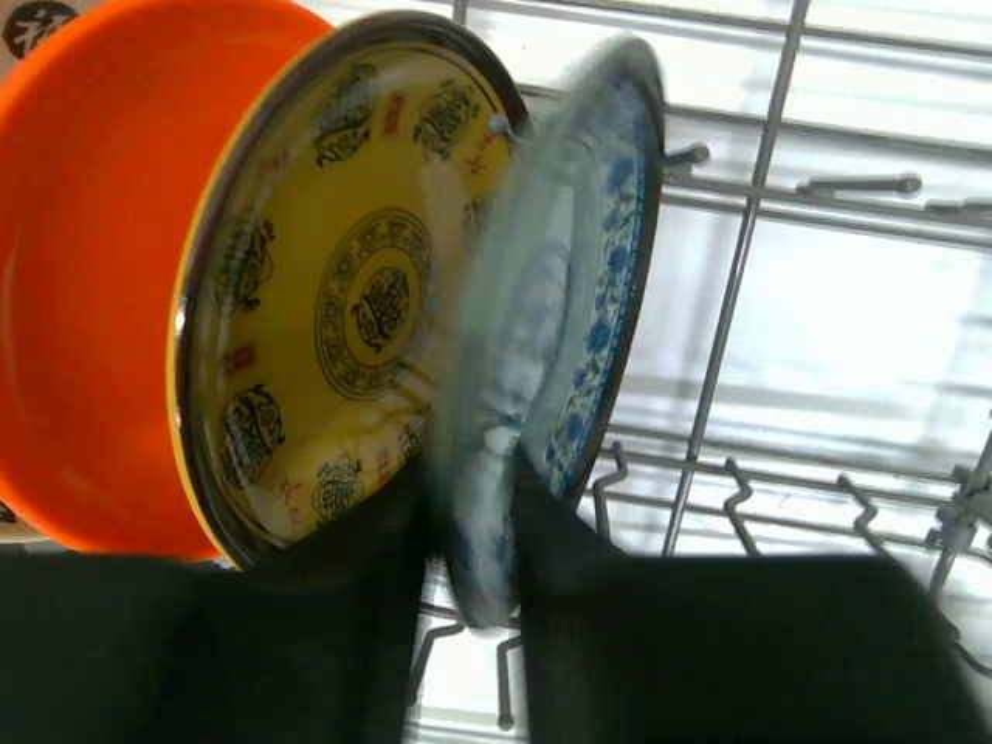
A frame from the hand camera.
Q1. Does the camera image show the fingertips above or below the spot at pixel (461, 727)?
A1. Above.

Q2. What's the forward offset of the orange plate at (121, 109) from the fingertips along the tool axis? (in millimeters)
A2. About 40 mm.

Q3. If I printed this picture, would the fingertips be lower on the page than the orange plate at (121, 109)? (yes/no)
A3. Yes.

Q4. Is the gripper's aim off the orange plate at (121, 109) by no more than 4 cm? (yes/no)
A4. No.

